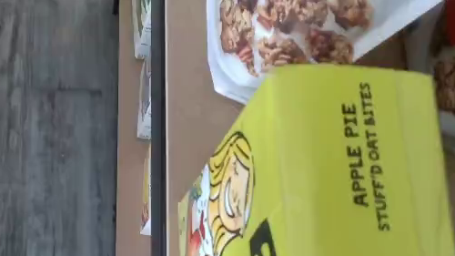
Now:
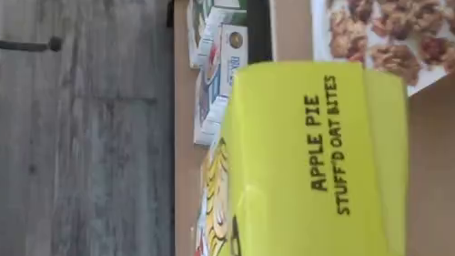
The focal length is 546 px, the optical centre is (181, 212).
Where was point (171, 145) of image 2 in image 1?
[116, 139]
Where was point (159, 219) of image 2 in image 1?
[102, 216]
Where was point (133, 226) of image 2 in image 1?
[73, 224]
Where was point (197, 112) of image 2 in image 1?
[140, 105]
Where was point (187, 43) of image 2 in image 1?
[132, 31]
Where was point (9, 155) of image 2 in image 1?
out of view
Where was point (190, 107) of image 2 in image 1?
[134, 99]
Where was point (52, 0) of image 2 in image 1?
out of view
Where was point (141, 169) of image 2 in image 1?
[83, 164]
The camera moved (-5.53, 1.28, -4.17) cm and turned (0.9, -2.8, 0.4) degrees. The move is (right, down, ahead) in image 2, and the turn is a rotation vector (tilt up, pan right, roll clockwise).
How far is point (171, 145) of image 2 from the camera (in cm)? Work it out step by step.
Match in image 1: (116, 139)
Lens distortion: small
Without the rotation = (116, 139) rotated by (-0.9, 2.8, -0.4) degrees = (143, 148)
Shift in x = 143 - 171 = -28 px
Pixels from centre = 143 - 181 = -38 px
Depth = (focal length * move right - pixels from centre * move ahead) / shift = (546 * (-5.53) - (-38) * (-4.17)) / (-28) = (-3019.38 - 158.46) / (-28) = -3177.84 / (-28) = 113.5 cm
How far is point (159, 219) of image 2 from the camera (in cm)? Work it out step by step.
Match in image 1: (102, 216)
Lens distortion: small
Without the rotation = (102, 216) rotated by (-0.9, 2.8, -0.4) degrees = (129, 225)
Shift in x = 129 - 159 = -30 px
Pixels from centre = 129 - 181 = -52 px
Depth = (focal length * move right - pixels from centre * move ahead) / shift = (546 * (-5.53) - (-52) * (-4.17)) / (-30) = (-3019.38 - 216.84) / (-30) = -3236.22 / (-30) = 107.9 cm
